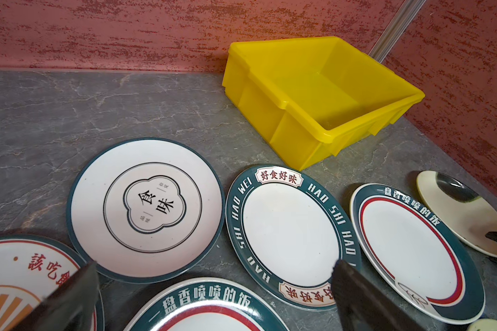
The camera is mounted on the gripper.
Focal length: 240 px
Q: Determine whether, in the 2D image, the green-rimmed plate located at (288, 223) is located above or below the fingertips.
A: above
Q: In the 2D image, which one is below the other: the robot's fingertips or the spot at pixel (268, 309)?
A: the spot at pixel (268, 309)
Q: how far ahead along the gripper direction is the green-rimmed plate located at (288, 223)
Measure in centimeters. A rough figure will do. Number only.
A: 18
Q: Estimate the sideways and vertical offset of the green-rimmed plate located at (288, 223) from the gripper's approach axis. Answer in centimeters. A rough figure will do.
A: 10 right, 15 down
